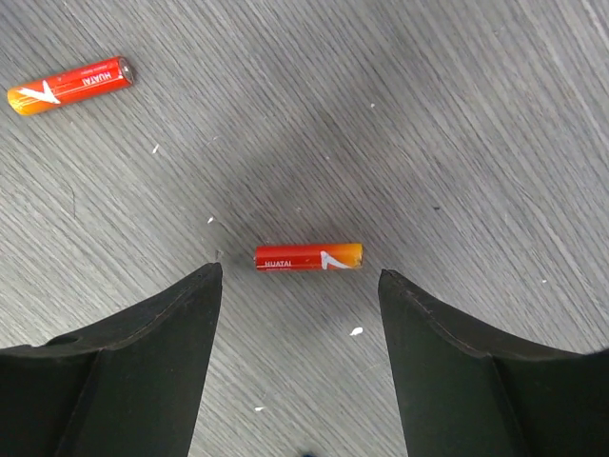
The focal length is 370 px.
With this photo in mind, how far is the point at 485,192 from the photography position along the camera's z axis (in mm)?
150

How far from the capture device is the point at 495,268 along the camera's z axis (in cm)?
15.9

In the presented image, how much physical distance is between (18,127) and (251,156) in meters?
0.09

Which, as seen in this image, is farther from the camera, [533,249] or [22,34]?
[533,249]

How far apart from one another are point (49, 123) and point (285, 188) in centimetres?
9.4

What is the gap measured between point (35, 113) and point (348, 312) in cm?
14.8

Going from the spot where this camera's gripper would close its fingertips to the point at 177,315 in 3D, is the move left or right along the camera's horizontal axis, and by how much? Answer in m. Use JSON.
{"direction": "left", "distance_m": 0.031}

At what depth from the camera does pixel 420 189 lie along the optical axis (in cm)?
14.9

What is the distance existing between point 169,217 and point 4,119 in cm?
7.1

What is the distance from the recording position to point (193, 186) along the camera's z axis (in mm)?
148

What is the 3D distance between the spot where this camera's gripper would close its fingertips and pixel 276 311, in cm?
2.6

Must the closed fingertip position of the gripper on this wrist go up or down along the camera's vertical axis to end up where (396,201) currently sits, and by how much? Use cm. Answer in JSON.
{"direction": "up", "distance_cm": 2.9}

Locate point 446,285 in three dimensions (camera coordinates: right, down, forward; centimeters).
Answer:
(6.1, 2.5, 16.1)

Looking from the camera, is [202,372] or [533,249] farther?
[533,249]

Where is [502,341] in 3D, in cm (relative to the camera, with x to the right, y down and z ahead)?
(4.0, 2.3, 7.5)

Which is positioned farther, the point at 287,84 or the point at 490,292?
the point at 490,292

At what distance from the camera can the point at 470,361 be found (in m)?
0.07

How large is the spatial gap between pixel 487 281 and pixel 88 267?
0.562 ft

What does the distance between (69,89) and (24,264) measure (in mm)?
79

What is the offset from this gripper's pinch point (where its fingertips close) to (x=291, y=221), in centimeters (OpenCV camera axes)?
(-0.3, -2.1, 0.3)

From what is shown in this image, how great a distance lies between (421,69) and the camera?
13.7cm

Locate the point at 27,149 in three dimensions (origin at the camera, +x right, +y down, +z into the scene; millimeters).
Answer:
(-109, -31, 144)

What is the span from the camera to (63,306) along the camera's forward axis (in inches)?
6.40

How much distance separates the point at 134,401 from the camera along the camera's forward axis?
2.90 inches

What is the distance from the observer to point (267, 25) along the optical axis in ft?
0.43
